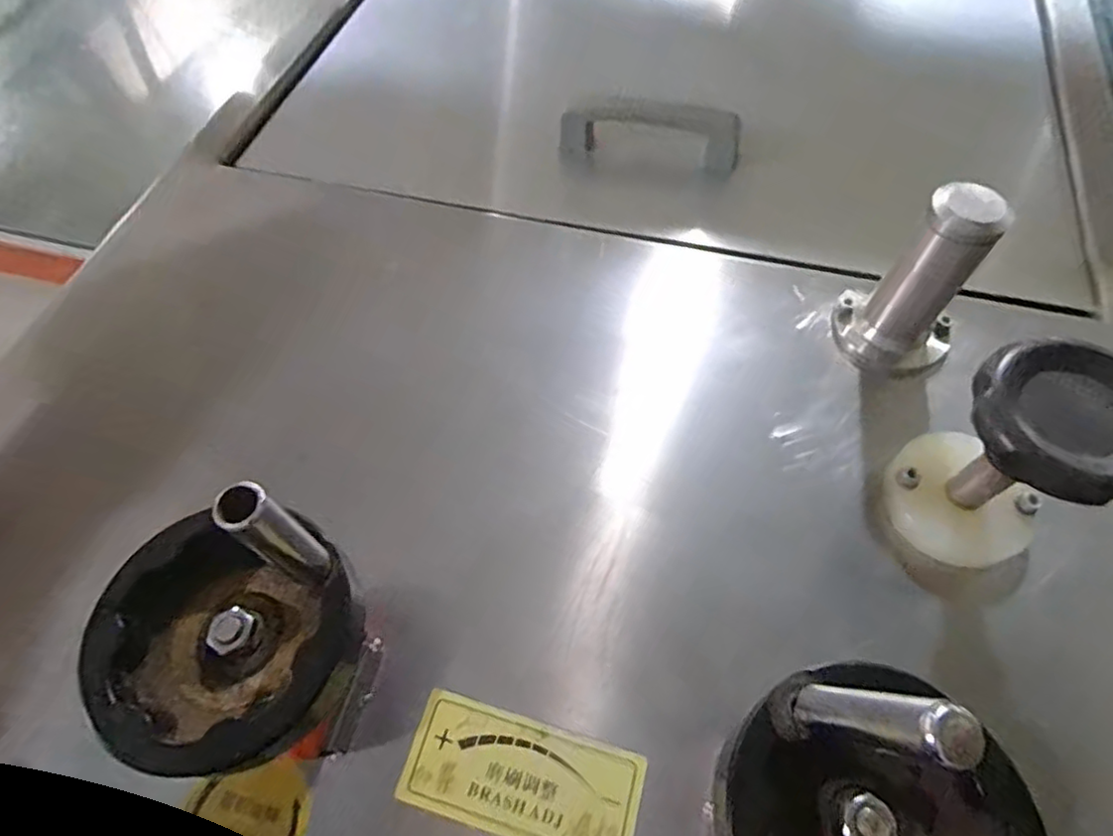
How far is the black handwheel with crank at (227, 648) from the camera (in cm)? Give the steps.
Opposite edges: (79, 648), (380, 648)
True size ≈ 10.3 cm
Apparent size = 380 − 79 = 301 px
Focal length ≈ 620 px
Depth = focal length × true size ÷ apparent size = 620 × 10.3 ÷ 301 = 21.2 cm
